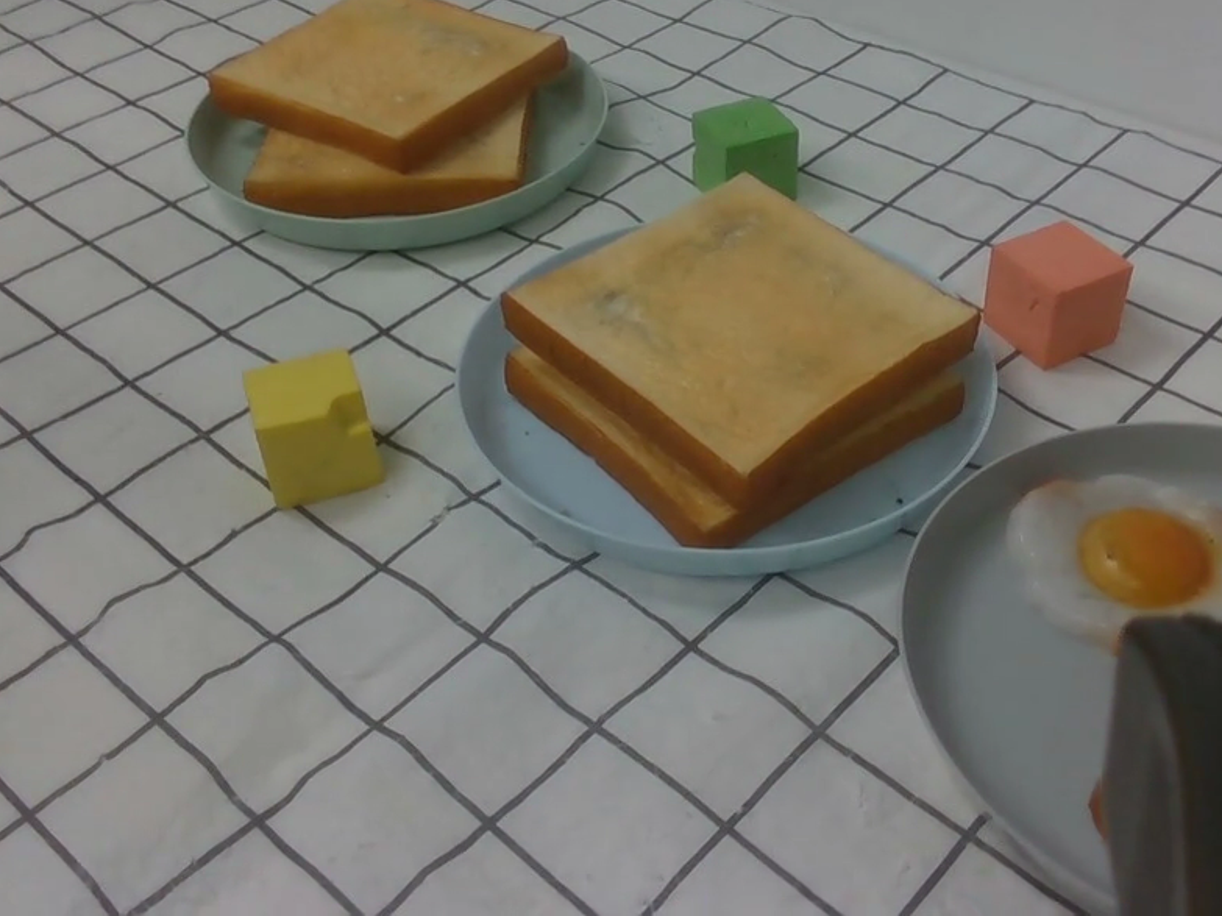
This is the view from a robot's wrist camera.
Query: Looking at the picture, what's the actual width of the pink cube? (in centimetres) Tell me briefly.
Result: The real-world width of the pink cube is close to 4.9 cm.
